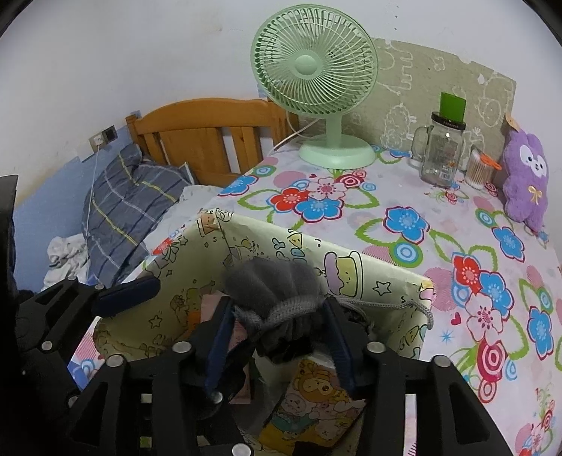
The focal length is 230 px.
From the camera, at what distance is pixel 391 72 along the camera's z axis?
40.0 cm

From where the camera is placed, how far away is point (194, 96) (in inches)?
27.91

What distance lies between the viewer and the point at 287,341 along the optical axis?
9.2 cm

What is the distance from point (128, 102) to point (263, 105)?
2.938 feet

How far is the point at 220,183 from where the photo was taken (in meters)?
0.905

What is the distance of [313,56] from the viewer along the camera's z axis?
279 mm

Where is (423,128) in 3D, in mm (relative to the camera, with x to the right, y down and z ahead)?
(338, -244, 441)

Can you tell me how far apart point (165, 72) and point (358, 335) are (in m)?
1.029

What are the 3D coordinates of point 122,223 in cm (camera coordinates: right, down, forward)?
(-59.1, -2.9, 72.1)

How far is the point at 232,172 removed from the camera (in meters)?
0.860

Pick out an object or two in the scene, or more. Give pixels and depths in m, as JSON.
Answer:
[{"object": "open box", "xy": [392, 288], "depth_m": 0.142}, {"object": "desk", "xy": [467, 228], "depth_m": 0.290}]

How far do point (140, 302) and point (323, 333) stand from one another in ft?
0.431

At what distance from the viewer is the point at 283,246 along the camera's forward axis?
17.7 cm

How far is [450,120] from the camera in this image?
0.297 metres

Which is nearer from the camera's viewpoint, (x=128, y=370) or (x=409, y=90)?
(x=128, y=370)

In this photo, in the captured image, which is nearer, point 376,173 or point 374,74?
point 374,74

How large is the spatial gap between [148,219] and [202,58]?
1.960ft

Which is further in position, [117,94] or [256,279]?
[117,94]
